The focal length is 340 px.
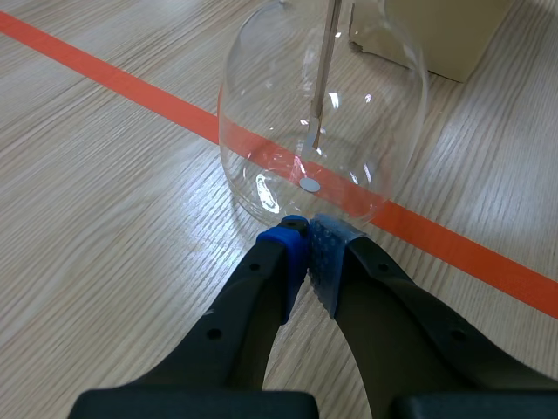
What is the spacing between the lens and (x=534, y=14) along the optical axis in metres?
0.312

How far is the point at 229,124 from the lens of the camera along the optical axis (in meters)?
0.220

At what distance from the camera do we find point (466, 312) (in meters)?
0.162

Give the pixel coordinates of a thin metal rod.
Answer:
(324,78)

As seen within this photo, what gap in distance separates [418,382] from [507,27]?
34.4cm

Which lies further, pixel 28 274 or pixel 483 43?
pixel 483 43

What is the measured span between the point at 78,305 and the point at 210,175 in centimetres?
9.5

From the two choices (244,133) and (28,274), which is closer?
(28,274)

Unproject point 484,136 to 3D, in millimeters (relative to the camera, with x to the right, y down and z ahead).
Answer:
(135, -54, 227)

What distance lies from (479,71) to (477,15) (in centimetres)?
5.6

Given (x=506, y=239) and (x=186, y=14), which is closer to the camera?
(x=506, y=239)

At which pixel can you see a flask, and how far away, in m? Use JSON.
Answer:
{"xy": [384, 131], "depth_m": 0.223}

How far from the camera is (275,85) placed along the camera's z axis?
0.810 ft

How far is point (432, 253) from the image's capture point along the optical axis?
0.179 metres

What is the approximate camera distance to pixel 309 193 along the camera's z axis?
0.216 metres

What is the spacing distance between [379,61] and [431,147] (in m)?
0.091

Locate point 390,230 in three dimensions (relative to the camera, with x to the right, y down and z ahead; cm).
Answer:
(5.9, 0.8, 18.6)

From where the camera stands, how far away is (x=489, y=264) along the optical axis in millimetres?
176

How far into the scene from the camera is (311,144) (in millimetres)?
214
